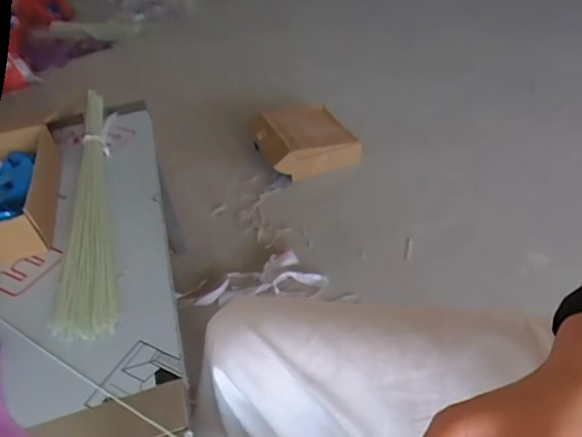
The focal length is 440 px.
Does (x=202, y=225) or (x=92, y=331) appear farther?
(x=202, y=225)

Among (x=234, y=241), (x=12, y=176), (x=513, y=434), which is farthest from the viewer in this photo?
(x=234, y=241)

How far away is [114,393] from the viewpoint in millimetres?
496

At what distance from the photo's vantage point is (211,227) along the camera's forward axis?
144.8 centimetres

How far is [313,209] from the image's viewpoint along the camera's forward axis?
1.710 meters

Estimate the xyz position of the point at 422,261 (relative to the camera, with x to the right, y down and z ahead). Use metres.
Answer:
(0.385, 0.126, 1.297)

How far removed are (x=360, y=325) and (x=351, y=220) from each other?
1334 millimetres

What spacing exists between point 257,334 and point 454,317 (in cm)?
19.9

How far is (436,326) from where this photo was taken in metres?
0.425

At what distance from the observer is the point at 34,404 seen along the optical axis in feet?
1.607

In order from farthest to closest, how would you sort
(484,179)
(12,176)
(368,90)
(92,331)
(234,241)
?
1. (484,179)
2. (234,241)
3. (368,90)
4. (12,176)
5. (92,331)

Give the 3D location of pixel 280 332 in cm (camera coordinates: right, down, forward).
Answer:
(-1.1, 11.9, 46.1)

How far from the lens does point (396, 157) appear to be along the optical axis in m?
1.645

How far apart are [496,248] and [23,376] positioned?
4.043 feet

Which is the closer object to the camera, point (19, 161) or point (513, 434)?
point (513, 434)

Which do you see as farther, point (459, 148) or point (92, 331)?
point (459, 148)

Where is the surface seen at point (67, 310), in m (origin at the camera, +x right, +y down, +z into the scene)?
(-0.294, 0.121, 0.582)

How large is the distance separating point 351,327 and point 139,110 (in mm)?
793

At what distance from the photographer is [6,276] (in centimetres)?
65.5

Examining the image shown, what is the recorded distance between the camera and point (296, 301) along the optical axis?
0.498m

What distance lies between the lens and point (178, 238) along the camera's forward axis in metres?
1.395

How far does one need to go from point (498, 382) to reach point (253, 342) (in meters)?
0.237

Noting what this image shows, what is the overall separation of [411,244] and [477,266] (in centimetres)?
22.7
